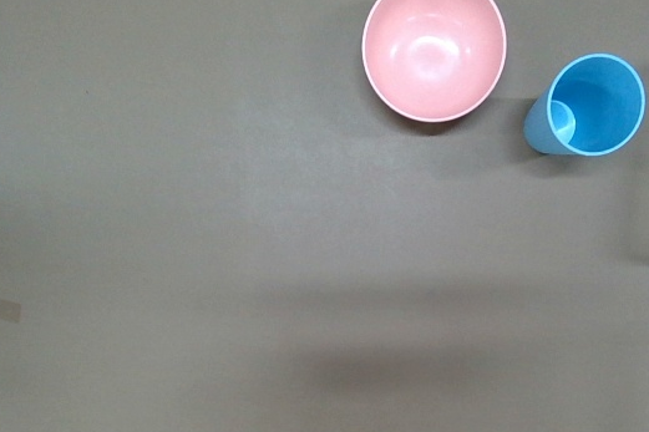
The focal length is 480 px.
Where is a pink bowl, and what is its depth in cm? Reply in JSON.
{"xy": [435, 50], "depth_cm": 48.0}
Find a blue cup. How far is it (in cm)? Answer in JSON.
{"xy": [592, 107], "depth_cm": 46.3}
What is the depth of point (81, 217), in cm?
52.5
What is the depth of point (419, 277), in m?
0.529
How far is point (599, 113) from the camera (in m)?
0.456
